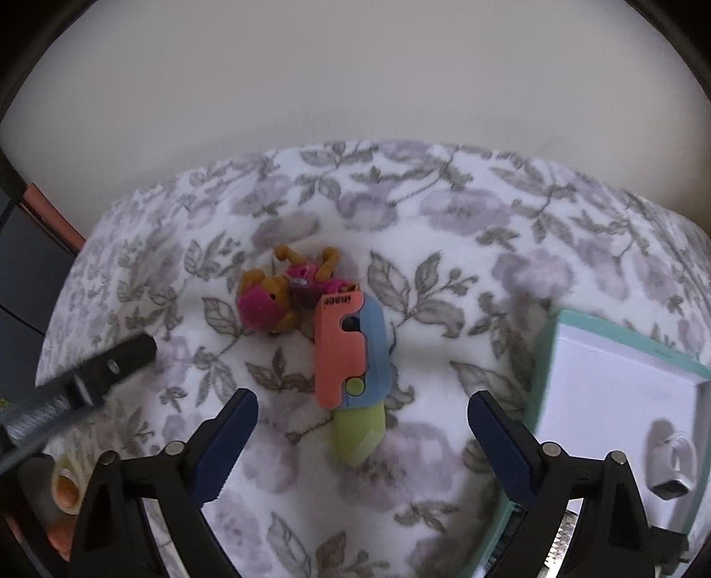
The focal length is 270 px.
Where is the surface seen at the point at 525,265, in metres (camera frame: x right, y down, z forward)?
(0.123, -0.035, 0.175)

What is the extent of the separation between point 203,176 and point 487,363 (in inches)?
16.92

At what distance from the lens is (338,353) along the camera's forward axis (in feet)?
0.510

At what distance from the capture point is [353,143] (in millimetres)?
272

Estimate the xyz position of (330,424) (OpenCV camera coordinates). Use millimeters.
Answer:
(-18, 69, 159)

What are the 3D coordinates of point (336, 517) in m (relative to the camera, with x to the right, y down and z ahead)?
(-0.015, 0.124, 0.133)

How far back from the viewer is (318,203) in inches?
9.39

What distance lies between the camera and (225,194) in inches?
11.22

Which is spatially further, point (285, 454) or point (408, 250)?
point (408, 250)

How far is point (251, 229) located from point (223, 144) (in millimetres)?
222

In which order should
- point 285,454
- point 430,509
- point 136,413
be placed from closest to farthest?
point 430,509, point 285,454, point 136,413

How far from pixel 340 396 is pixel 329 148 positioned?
27.3 centimetres

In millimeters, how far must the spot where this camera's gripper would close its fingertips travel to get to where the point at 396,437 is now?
46

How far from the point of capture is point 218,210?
0.896ft

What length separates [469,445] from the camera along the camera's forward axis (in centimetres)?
13.8

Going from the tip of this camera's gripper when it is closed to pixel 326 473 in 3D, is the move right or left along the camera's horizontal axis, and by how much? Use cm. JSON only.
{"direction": "left", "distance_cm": 2.2}

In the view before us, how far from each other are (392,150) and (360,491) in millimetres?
305

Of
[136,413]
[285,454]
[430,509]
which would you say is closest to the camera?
[430,509]

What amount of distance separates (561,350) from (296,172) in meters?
0.299

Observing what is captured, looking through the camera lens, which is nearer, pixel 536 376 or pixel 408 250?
pixel 536 376

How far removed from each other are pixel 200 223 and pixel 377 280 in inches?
9.19

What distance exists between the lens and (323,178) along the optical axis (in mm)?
253

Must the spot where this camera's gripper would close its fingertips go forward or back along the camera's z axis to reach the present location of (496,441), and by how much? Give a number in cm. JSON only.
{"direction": "back", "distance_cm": 4.9}

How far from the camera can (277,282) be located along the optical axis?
177mm

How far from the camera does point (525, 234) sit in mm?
185

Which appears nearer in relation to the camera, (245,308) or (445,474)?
(445,474)

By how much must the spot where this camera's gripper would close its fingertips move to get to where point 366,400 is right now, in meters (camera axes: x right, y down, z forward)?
(0.002, 0.011, 0.015)
